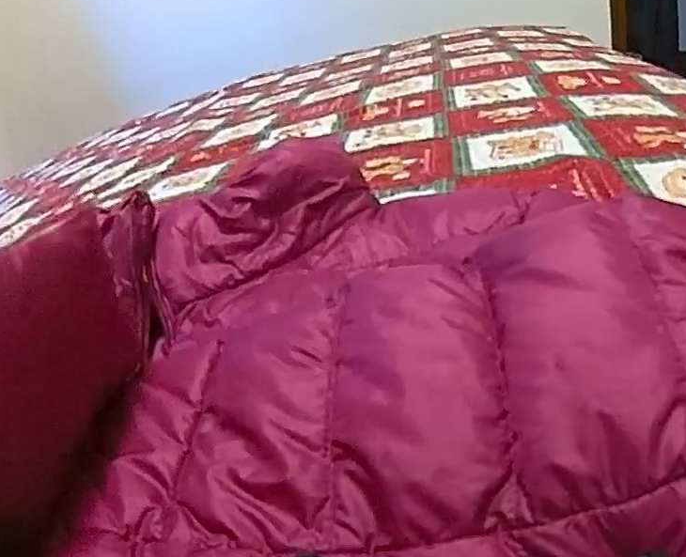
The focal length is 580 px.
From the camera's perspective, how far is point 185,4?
1923mm

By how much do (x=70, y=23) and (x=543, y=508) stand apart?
2.407 meters

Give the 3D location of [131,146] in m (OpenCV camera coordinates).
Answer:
(-0.352, -0.228, 0.889)

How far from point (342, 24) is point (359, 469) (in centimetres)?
207.4

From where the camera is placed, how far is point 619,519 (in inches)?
3.61

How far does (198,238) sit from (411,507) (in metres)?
0.186

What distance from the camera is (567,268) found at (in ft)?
0.450

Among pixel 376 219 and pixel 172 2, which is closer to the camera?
pixel 376 219

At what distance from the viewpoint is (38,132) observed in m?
2.122

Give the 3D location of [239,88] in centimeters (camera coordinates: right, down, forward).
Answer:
(-21.6, -37.8, 108.9)

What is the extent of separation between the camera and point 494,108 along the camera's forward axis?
1.599ft

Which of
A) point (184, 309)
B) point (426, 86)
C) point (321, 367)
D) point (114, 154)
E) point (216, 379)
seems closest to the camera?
point (321, 367)

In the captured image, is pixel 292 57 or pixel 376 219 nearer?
pixel 376 219

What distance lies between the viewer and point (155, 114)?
4.006ft

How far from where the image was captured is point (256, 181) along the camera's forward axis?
27.4cm

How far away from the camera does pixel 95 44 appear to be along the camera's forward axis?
1.971 meters

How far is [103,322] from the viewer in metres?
0.194

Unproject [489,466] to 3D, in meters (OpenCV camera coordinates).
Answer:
(0.029, 0.038, 0.110)

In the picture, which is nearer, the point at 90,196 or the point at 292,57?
the point at 90,196

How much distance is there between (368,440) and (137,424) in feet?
0.327

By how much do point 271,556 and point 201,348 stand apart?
0.100 m

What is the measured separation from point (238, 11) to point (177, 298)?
78.28 inches

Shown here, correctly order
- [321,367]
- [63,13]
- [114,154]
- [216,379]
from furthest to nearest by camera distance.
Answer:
[63,13]
[114,154]
[216,379]
[321,367]
